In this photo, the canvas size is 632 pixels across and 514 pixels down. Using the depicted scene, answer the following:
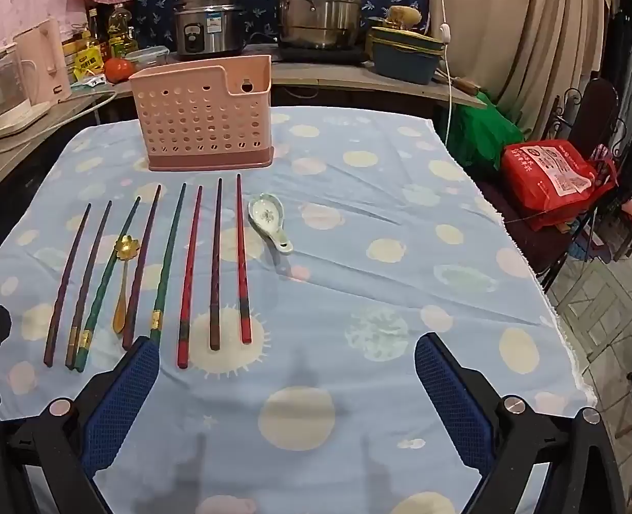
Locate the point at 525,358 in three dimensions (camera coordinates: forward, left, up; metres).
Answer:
(0.233, -0.192, -0.091)

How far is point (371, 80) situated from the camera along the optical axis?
0.753 metres

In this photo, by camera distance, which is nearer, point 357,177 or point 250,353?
point 250,353

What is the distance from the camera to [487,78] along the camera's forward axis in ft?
3.436

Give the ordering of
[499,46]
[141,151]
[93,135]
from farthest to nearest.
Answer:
[499,46] > [93,135] > [141,151]

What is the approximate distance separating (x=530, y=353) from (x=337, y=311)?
0.190 m

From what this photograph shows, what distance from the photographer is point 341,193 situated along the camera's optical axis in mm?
383

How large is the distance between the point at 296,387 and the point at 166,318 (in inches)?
4.82

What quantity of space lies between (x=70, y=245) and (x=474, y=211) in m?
0.506

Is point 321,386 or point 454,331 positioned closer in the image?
point 321,386

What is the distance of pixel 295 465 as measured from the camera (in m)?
0.172

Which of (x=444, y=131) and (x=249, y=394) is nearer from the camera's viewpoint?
(x=249, y=394)

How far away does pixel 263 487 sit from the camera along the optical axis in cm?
16.0

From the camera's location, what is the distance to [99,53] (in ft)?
2.316

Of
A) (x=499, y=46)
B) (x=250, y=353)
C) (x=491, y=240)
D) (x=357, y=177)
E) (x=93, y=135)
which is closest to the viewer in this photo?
(x=250, y=353)

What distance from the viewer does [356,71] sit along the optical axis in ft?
2.672

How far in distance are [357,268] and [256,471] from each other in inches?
7.73

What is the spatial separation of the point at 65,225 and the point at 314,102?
72.4 centimetres

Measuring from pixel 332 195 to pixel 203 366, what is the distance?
0.816 ft

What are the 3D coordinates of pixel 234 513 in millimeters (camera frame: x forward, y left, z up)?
(144, 46, -159)

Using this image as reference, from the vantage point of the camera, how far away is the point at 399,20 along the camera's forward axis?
2.769ft

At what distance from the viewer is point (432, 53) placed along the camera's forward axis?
702mm

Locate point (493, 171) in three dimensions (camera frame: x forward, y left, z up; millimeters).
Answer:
(954, -620, 290)
